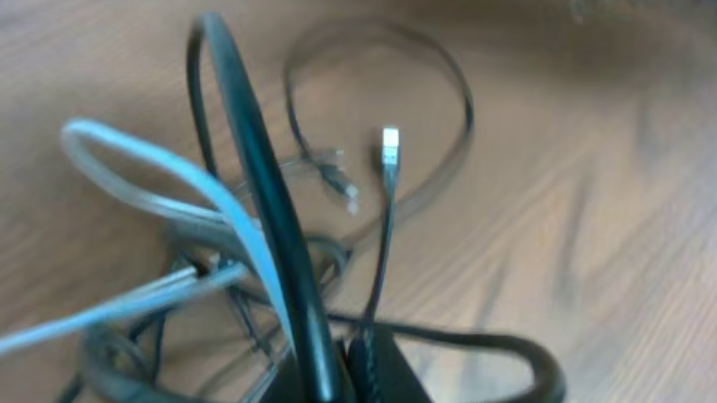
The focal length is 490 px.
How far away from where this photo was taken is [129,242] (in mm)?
327

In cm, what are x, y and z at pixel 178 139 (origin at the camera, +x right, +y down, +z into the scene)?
(-13.5, -4.6, 35.9)

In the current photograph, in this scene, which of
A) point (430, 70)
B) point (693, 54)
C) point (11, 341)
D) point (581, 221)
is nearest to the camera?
point (11, 341)

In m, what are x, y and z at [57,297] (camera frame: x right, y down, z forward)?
(-0.195, 0.062, 0.310)

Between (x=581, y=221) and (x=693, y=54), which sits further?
(x=693, y=54)

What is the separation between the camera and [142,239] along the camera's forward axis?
1.080ft

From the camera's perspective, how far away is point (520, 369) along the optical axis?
326 mm

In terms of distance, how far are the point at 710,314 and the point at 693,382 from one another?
52 mm

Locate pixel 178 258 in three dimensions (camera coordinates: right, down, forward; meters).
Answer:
(-0.122, 0.039, 0.327)

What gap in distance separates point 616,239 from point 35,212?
0.418m

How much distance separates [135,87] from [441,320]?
11.35 inches

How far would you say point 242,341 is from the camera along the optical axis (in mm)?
313

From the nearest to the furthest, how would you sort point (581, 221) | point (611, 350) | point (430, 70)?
1. point (611, 350)
2. point (581, 221)
3. point (430, 70)

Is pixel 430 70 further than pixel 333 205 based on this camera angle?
Yes

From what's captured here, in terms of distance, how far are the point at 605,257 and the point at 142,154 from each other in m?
0.348

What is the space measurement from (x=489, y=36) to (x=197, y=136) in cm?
26.2

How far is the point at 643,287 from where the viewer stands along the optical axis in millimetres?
354

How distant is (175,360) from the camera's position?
30.4 centimetres

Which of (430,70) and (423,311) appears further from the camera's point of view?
(430,70)

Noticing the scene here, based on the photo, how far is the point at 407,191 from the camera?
1.188ft

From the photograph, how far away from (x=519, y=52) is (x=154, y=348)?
366 mm

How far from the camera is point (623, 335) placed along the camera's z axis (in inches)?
13.39

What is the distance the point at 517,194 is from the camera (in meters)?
0.371
